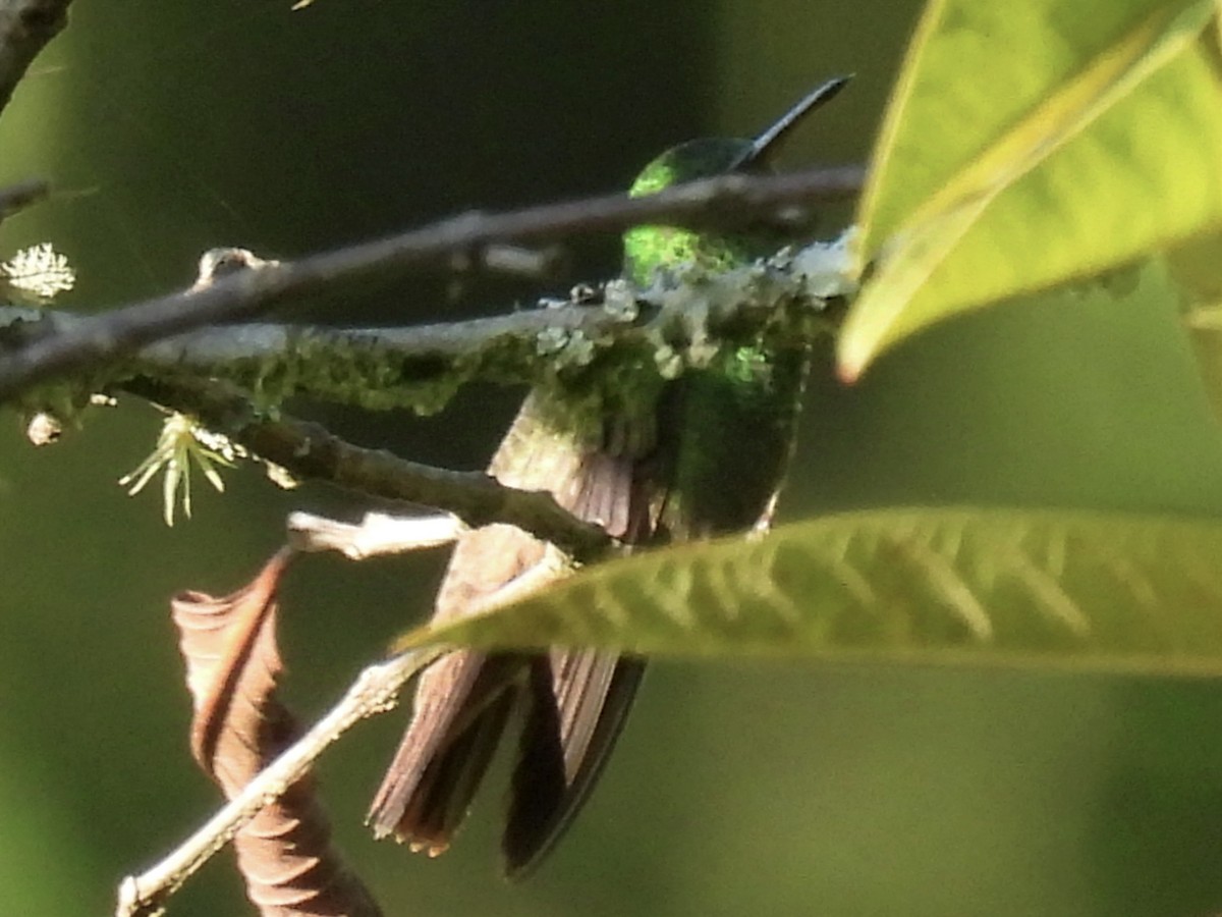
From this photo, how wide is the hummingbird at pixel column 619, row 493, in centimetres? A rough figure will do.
3 cm

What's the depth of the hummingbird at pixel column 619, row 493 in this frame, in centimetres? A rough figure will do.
24 cm

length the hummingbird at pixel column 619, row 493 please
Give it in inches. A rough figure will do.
4 in

